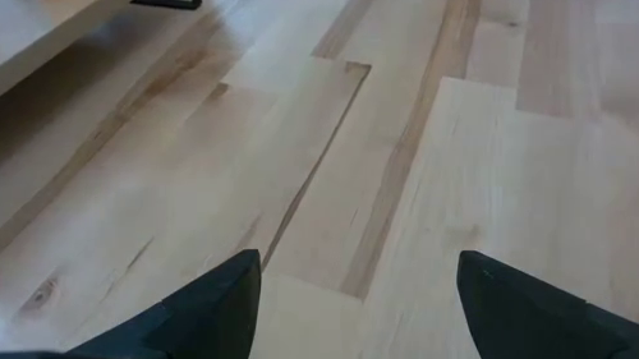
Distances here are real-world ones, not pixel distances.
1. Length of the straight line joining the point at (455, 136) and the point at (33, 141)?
9.2 inches
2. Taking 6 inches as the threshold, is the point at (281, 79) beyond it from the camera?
yep
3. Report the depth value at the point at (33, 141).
9.3 inches
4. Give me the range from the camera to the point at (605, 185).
7.4 inches
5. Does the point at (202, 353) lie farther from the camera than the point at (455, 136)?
nope
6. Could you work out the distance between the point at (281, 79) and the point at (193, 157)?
3.1 inches
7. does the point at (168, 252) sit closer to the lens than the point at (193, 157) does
yep
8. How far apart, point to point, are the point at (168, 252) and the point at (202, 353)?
4.9 inches
